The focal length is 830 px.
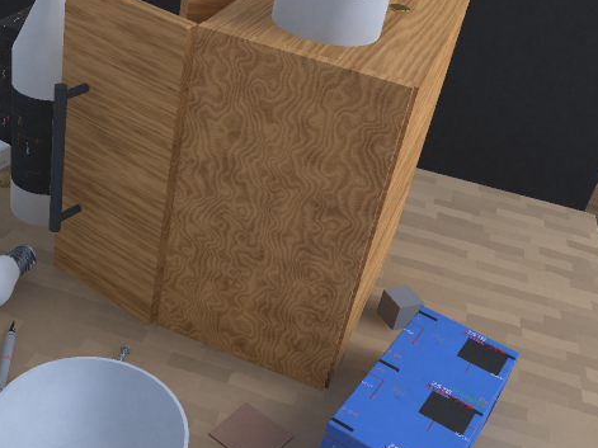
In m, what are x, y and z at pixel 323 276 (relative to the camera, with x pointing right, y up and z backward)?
(0.019, -0.043, -0.690)

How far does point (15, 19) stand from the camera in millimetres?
915

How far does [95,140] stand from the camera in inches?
27.95

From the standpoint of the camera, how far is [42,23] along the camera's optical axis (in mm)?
761

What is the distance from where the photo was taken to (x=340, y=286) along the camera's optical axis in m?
0.689

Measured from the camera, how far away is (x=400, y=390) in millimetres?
674

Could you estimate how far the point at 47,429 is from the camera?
634 millimetres

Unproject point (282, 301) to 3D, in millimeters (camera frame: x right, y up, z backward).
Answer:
(-15, -67, -716)

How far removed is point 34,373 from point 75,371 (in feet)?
0.112

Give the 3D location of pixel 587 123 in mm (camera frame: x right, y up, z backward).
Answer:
(387, 136, -1168)

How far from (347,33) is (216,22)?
10.0 centimetres

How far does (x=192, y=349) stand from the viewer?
759 mm

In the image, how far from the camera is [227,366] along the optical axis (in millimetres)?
751

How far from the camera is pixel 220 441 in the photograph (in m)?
0.673
